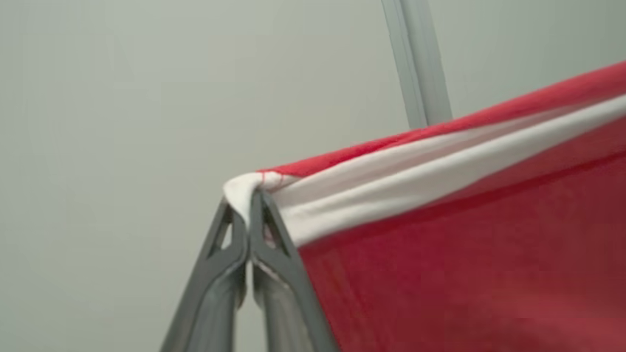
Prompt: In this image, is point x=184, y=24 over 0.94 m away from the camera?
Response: Nope

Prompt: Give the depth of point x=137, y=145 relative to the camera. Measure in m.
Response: About 0.43 m

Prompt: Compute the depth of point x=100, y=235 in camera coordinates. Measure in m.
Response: About 0.42 m

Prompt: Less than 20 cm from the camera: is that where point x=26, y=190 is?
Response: Nope

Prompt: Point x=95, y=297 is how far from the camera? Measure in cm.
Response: About 42 cm

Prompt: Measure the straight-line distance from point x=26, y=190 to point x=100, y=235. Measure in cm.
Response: About 10 cm

